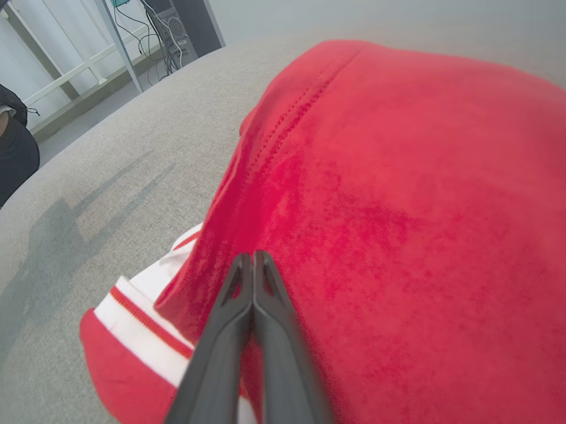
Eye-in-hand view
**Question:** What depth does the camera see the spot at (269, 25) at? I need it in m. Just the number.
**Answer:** 0.76

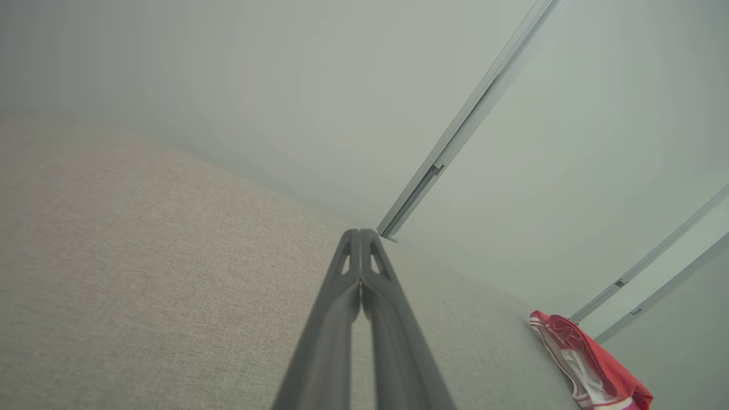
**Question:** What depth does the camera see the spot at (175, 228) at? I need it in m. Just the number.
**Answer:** 0.28

